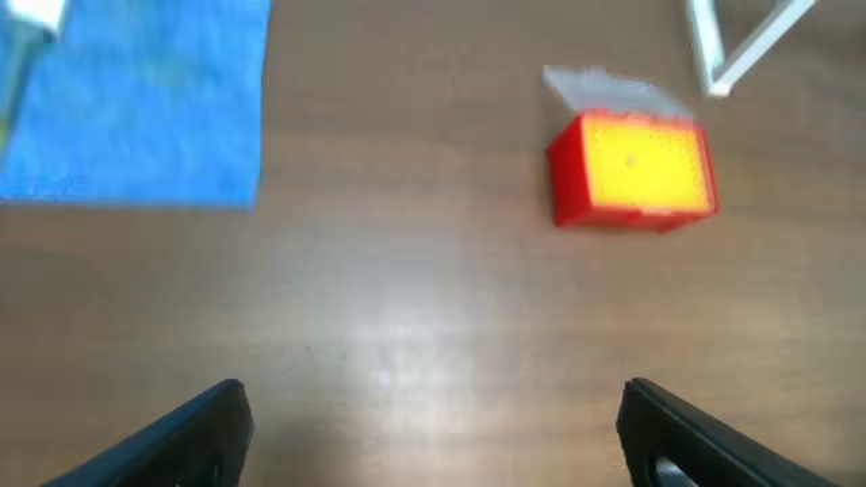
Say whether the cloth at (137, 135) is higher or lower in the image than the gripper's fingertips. higher
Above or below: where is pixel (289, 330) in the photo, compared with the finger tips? above
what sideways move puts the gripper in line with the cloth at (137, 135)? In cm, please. left: 23.4 centimeters
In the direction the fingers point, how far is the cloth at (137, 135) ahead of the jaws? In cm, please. 24.7 centimeters
